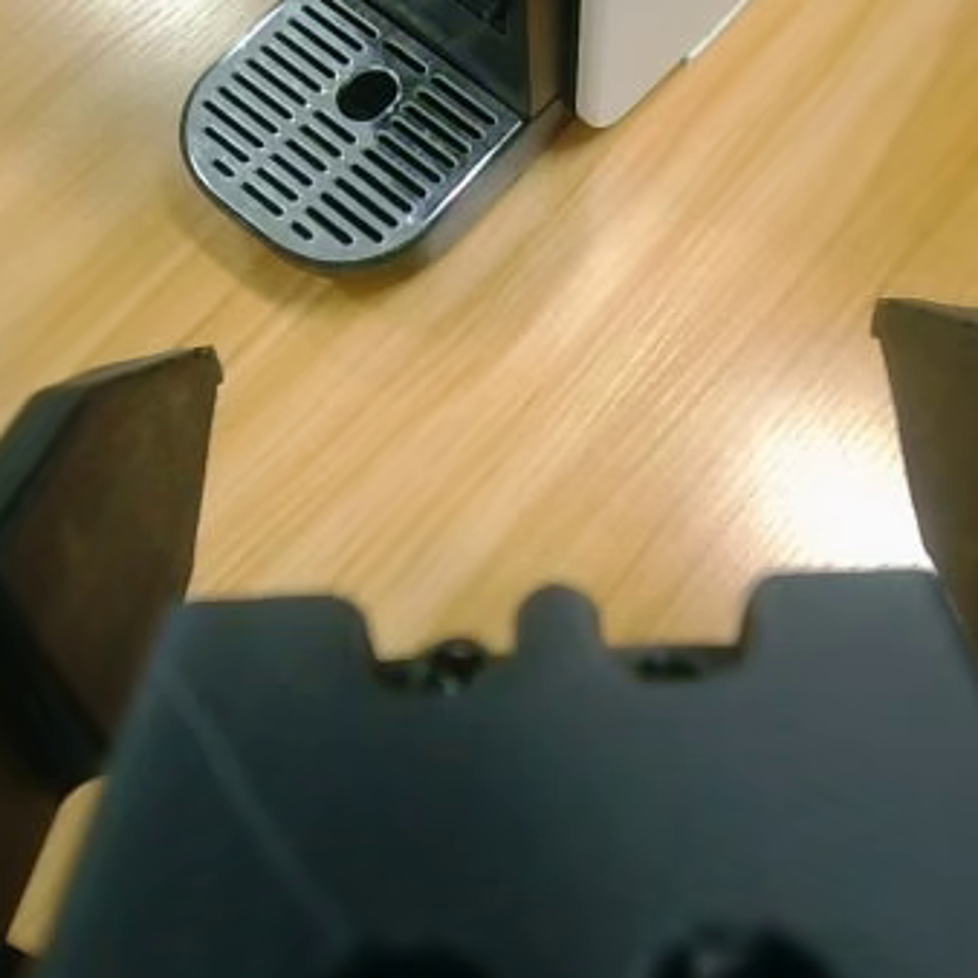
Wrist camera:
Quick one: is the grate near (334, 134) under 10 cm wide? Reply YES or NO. YES
